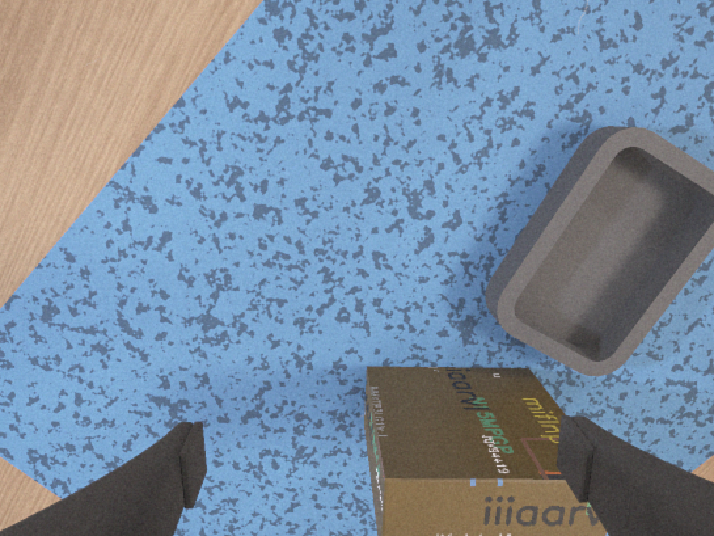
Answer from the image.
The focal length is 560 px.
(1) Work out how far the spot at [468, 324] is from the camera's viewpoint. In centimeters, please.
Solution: 28.2
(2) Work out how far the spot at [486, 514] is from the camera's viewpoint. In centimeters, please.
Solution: 20.3
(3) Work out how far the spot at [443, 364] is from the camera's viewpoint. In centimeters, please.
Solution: 28.7
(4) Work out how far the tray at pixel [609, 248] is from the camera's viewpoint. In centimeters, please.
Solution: 27.2
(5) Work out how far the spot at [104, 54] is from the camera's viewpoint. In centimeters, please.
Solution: 23.9
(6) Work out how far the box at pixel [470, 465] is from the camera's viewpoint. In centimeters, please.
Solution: 20.7
